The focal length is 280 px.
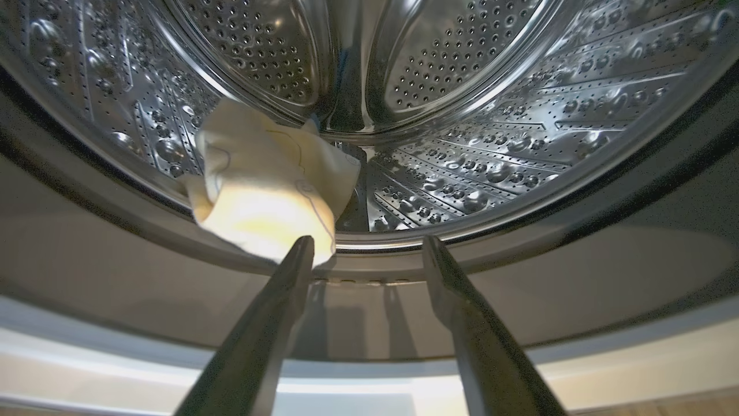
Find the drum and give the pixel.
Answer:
(473, 151)

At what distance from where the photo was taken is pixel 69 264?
124 millimetres

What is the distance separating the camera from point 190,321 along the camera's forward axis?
142 millimetres

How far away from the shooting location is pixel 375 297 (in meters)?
0.165

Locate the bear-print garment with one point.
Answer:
(265, 190)

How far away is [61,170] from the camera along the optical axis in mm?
142

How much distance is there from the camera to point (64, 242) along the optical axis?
12.8 centimetres

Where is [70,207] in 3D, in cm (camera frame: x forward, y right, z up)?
(13.8, -15.7, 0.8)

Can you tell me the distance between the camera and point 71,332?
0.112m

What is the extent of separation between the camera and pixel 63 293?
0.384 feet

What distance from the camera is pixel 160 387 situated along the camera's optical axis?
192mm
